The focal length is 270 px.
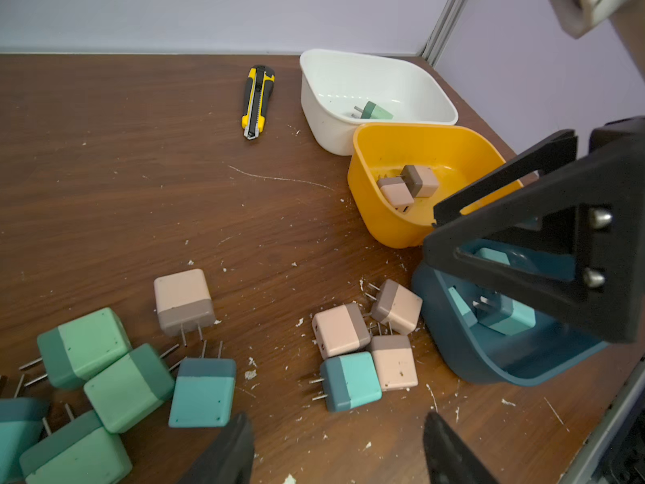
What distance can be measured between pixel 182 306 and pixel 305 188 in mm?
209

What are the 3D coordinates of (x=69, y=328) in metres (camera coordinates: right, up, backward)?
(-0.187, -0.060, -0.205)

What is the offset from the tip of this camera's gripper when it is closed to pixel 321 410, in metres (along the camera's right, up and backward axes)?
(-0.004, -0.085, -0.144)

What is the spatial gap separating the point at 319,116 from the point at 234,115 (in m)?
0.129

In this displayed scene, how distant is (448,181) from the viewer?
0.458 m

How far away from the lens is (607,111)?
47.3cm

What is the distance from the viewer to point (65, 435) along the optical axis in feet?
0.567

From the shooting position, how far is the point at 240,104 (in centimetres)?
43.7

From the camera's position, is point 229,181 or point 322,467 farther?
point 229,181

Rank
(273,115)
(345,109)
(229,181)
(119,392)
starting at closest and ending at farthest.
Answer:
(119,392)
(229,181)
(273,115)
(345,109)

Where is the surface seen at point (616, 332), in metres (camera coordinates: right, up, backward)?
(0.108, -0.031, -0.093)

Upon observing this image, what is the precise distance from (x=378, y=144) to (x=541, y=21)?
449mm

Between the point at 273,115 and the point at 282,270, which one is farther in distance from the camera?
the point at 273,115

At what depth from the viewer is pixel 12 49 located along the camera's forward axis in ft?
1.280

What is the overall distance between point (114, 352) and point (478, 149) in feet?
1.678

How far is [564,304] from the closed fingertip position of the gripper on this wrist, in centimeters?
10.0

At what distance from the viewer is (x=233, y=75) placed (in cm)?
47.6

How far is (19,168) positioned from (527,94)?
0.815 meters

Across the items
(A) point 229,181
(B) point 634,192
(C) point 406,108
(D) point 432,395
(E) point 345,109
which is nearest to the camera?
(B) point 634,192

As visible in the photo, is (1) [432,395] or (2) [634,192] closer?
(2) [634,192]

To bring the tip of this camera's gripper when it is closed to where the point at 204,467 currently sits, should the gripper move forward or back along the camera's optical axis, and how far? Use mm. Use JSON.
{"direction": "back", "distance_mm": 24}

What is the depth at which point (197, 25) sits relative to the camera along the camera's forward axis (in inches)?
18.52

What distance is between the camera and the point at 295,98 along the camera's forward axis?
0.483 metres

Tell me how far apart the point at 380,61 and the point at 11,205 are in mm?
515

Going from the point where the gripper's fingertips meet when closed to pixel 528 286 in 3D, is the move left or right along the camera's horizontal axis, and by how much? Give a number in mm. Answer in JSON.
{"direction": "right", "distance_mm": 84}

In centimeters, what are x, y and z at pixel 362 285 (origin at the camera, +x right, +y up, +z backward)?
(4.7, -4.9, -31.4)

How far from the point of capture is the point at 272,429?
22.0 centimetres
